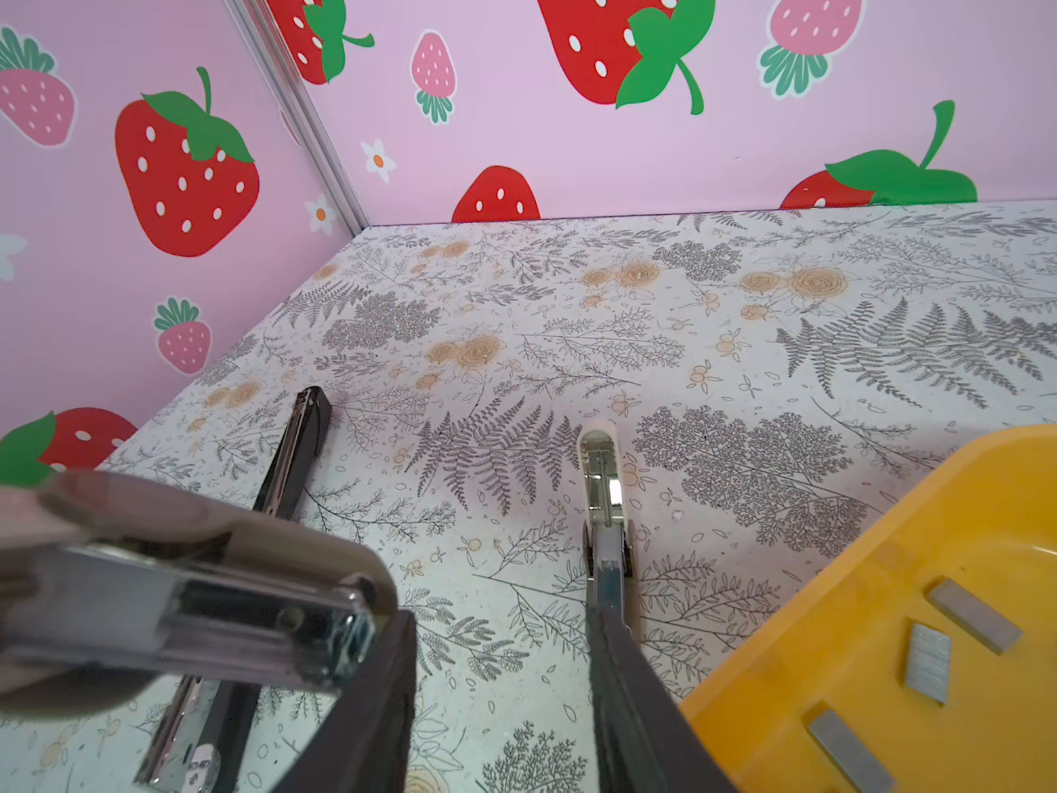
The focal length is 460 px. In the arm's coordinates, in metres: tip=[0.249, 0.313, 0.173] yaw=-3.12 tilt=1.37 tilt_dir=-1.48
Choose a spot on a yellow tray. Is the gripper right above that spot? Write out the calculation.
Yellow tray: at (845, 563)
Spot straight below the gripper: below the picture
Error right in the picture ≈ 0.106 m
Error up in the picture ≈ 0.049 m
Picture right, in the arm's axes = (cos(yaw), sin(yaw)) = (cos(-3.12), sin(-3.12)) = (-1.000, -0.022)
Picture up, in the arm's axes = (-sin(yaw), cos(yaw)) = (0.022, -1.000)
Move = error right × picture right + error up × picture up = 0.106 × (-1.000, -0.022) + 0.049 × (0.022, -1.000) = (-0.105, -0.051) m
Goal = tip + move = (0.249, 0.313) + (-0.105, -0.051) = (0.144, 0.262) m
Length of the move = √((-0.105)² + (-0.051)²) = 0.117 m
Lined up (within 0.02 m)? 0.117 ≥ 0.02, so no
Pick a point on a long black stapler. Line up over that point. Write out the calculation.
Long black stapler: at (292, 465)
Spot straight below the gripper: below the picture
Error right in the picture ≈ -0.213 m
Error up in the picture ≈ 0.201 m
Picture right, in the arm's axes = (cos(yaw), sin(yaw)) = (cos(-3.12), sin(-3.12)) = (-1.000, -0.022)
Picture up, in the arm's axes = (-sin(yaw), cos(yaw)) = (0.022, -1.000)
Move = error right × picture right + error up × picture up = -0.213 × (-1.000, -0.022) + 0.201 × (0.022, -1.000) = (0.217, -0.196) m
Goal = tip + move = (0.249, 0.313) + (0.217, -0.196) = (0.466, 0.117) m
Length of the move = √(0.217² + (-0.196)²) = 0.292 m
Lined up already (within 0.02 m)? 0.292 ≥ 0.02, so no
